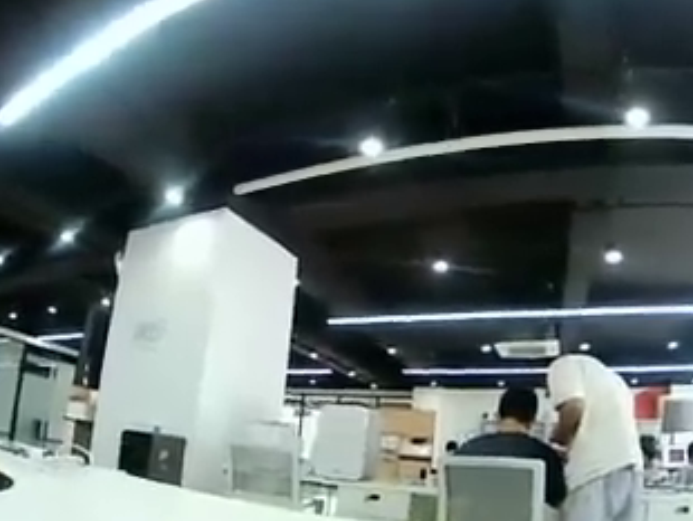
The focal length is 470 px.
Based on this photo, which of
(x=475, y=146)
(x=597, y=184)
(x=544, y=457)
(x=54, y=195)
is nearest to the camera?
(x=544, y=457)

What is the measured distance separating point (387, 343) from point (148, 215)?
319.1 centimetres

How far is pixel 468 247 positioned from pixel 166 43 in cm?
291.8

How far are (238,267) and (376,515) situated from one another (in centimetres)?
191.4

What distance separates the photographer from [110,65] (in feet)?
7.993

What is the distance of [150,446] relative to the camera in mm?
2385

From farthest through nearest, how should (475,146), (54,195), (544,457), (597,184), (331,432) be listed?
(54,195), (597,184), (475,146), (331,432), (544,457)

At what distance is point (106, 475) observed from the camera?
106.4 centimetres

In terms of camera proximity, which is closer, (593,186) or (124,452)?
(124,452)

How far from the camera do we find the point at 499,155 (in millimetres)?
3028

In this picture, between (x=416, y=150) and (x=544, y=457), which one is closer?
(x=544, y=457)

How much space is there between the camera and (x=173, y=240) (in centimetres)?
329.8

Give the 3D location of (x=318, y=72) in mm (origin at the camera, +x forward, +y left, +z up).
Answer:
(2628, 124, 1109)

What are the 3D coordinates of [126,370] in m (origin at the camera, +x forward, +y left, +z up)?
(2.984, 1.535, -0.749)

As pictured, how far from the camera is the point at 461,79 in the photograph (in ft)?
8.510

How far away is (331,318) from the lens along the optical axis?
532.9cm

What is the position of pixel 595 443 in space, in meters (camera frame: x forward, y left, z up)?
(1.389, -0.895, -0.579)

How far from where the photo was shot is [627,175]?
2911mm

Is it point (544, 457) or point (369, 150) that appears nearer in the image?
point (544, 457)

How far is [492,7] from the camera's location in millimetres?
2126

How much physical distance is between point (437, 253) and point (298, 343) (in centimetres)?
188.2

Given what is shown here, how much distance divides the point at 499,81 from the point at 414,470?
7.919ft

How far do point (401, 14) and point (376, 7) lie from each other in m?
0.133
